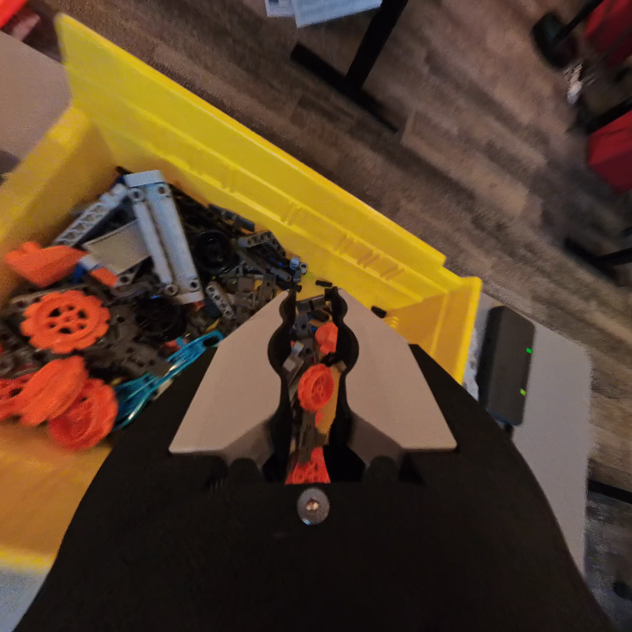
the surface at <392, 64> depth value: 137.6 centimeters
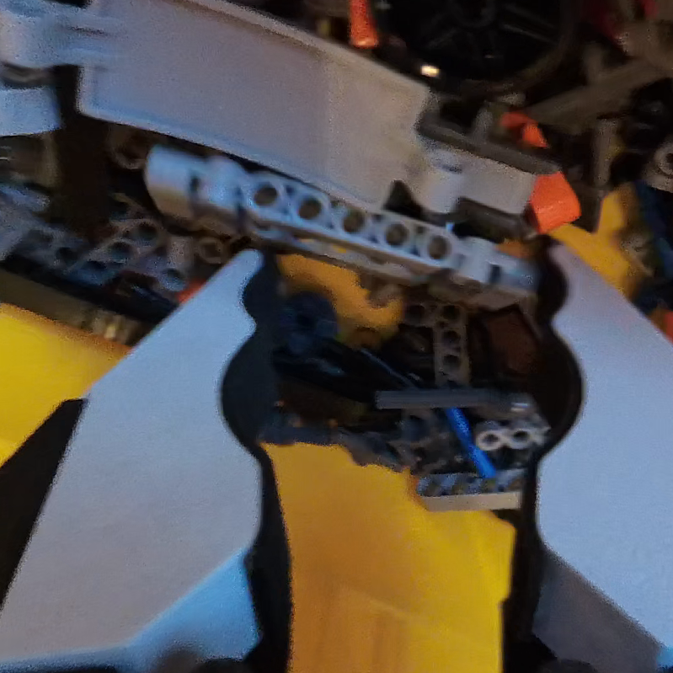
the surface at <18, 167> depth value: 14.2 centimeters
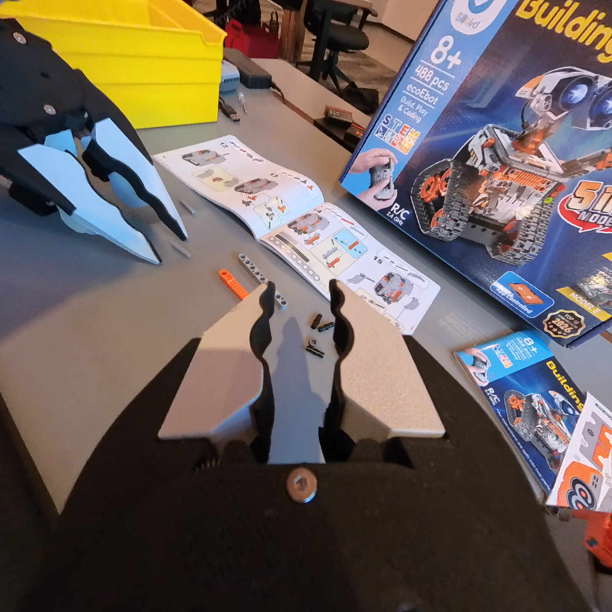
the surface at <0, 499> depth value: 12.2 centimeters
